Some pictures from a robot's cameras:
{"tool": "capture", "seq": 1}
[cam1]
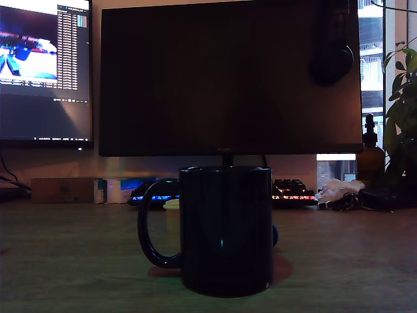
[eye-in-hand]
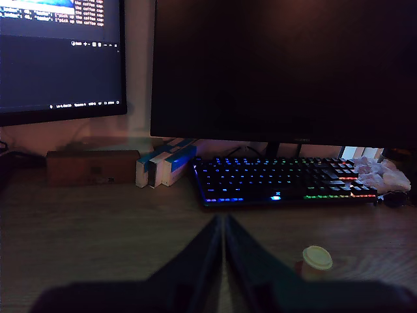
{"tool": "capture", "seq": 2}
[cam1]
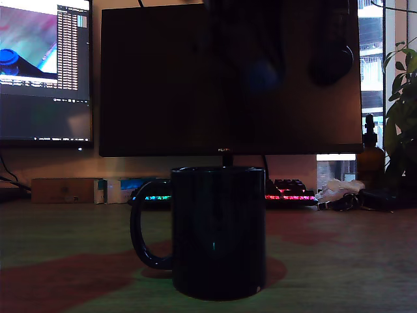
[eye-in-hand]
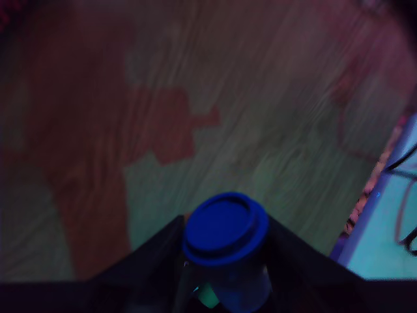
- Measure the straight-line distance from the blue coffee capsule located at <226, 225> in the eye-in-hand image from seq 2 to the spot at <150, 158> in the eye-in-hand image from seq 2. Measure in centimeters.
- 21.2 cm
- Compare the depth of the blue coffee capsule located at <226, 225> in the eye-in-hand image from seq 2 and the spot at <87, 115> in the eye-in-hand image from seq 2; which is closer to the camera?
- the blue coffee capsule located at <226, 225> in the eye-in-hand image from seq 2
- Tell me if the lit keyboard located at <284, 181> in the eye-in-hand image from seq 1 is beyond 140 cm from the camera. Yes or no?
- no
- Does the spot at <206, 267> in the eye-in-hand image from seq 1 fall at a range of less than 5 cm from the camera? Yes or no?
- no
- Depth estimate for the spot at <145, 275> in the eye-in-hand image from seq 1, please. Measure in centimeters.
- 36.9 cm
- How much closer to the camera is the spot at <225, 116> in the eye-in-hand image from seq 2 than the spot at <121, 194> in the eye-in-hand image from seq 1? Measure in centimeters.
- 19.2 cm
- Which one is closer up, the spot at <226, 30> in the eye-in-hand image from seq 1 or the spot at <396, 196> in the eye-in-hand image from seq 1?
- the spot at <226, 30> in the eye-in-hand image from seq 1
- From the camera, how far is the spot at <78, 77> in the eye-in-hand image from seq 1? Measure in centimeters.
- 44.8 cm
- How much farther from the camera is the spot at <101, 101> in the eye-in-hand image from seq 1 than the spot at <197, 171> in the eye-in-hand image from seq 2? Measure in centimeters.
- 17.7 cm
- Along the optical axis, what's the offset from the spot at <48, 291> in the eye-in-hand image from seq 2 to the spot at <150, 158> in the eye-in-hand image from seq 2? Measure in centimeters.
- 25.0 cm
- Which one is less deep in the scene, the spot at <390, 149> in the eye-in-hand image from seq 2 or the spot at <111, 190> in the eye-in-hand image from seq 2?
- the spot at <111, 190> in the eye-in-hand image from seq 2
